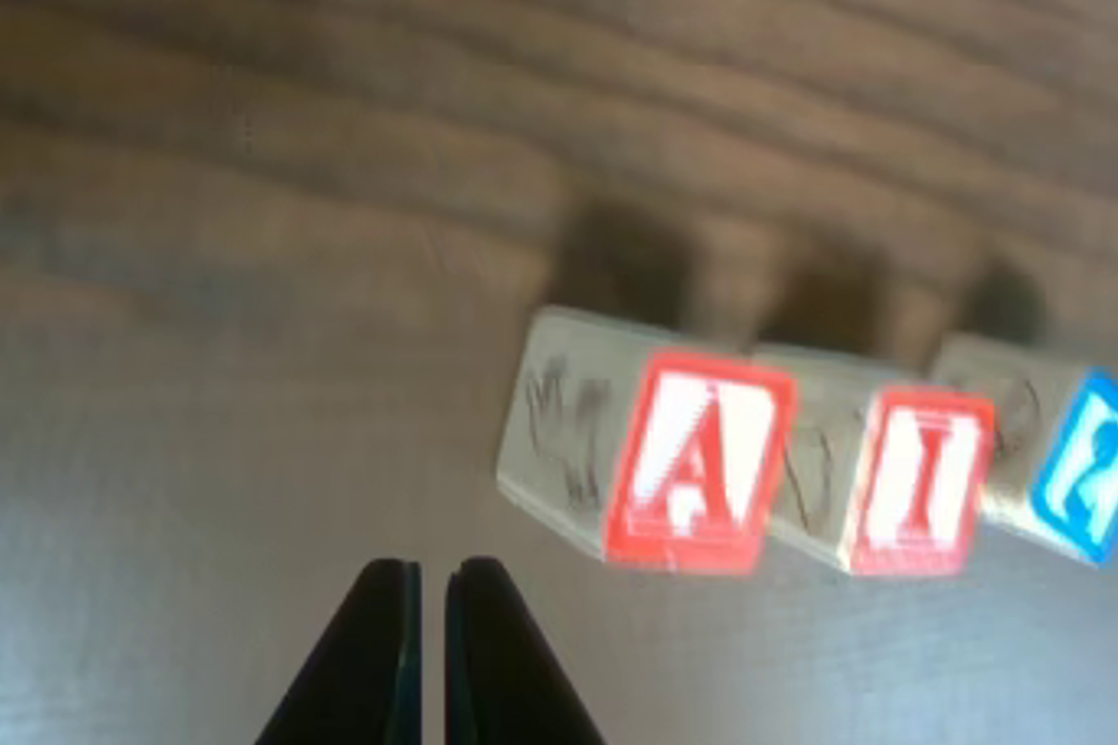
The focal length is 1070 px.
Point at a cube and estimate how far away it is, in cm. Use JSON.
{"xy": [648, 419], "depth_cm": 15.0}
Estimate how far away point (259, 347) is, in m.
0.153
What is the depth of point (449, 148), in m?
0.162
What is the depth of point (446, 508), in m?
0.172
